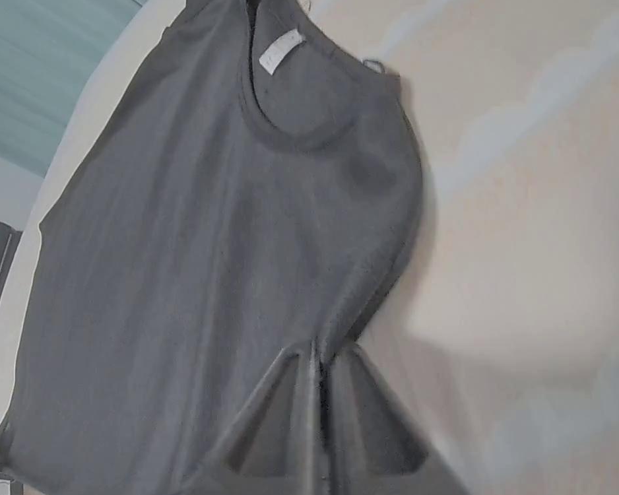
Operator: Report the point-to-point distance between the surface at (248, 255) and the surface at (404, 289). [millimetres] Just the number.
Robot: 69
Operator: Report the point-to-point distance between the surface at (528, 53) and the surface at (494, 464). [millimetres] Just the number.
Robot: 125
Operator: Report the point-to-point distance between the surface at (28, 246) and the surface at (551, 99). [millimetres] Just the number.
Robot: 951
